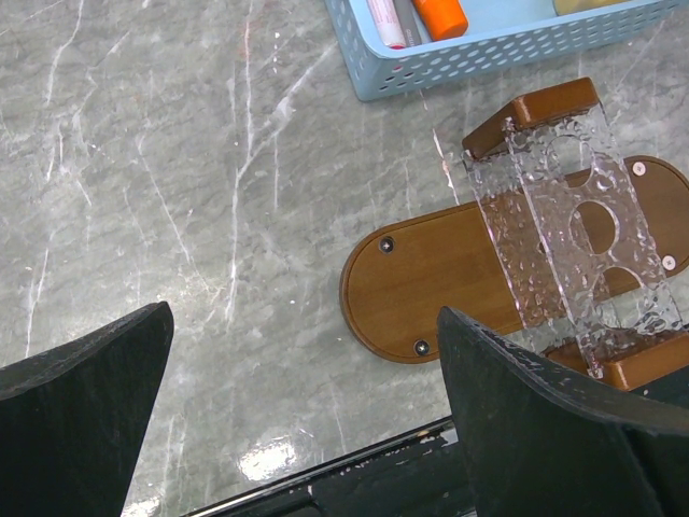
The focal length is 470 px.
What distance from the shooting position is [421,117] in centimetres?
38.1

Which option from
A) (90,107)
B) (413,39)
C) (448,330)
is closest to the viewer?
(448,330)

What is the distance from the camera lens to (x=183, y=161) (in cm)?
33.8

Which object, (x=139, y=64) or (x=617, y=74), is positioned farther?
(x=617, y=74)

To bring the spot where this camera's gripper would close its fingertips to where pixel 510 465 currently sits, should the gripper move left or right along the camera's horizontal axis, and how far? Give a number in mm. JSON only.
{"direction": "right", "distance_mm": 46}

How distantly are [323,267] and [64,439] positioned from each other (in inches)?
10.57

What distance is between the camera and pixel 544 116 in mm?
291

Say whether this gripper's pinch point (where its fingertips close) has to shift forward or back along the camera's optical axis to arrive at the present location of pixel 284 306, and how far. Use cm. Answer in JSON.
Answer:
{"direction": "forward", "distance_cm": 19.2}

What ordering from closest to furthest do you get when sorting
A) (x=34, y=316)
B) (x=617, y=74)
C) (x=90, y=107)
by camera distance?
(x=34, y=316) < (x=90, y=107) < (x=617, y=74)

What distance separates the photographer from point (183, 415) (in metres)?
0.317

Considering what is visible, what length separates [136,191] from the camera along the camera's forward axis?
0.328 meters

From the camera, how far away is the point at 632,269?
0.998 ft

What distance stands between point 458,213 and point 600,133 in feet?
0.341

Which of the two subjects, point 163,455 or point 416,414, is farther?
point 416,414

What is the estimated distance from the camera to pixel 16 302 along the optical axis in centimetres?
30.3

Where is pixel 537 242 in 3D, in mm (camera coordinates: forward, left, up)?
(316, -128, 10)

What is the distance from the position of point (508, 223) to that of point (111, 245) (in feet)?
0.926

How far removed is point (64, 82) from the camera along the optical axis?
327mm

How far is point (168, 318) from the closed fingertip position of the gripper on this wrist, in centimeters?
4.4

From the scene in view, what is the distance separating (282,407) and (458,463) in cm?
13.9

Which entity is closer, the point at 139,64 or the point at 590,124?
the point at 590,124

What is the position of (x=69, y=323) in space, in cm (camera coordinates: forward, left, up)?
(30.9, 19.0, -4.5)

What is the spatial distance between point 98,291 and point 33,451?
26.7 cm

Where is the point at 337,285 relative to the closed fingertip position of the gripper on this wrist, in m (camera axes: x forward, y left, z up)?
(0.202, -0.008, -0.002)

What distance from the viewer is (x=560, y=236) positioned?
29.6 cm

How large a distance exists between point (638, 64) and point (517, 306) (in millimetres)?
266

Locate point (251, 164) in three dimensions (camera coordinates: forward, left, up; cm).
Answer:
(34.8, 7.0, 7.1)
